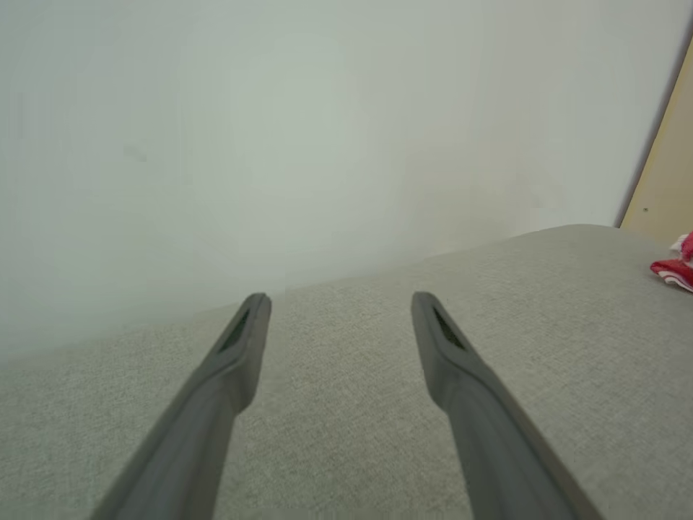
Tell me how far into the scene point (391, 40) sits, measured from the camera. Use inches. -> 20.5 in.
Quick one: depth of point (380, 383)? Use inches. -> 7.5 in.
Tell me whether point (572, 20) is closer to the camera than point (438, 266). -> Nope.
If I'm looking through this camera, how far away is point (87, 73)? Use inches. -> 13.5 in.
Next, the distance between point (380, 383) and point (379, 100). Use inches. -> 18.7 in.
Which of point (379, 100) and point (377, 412) is the camera farther from? -> Point (379, 100).
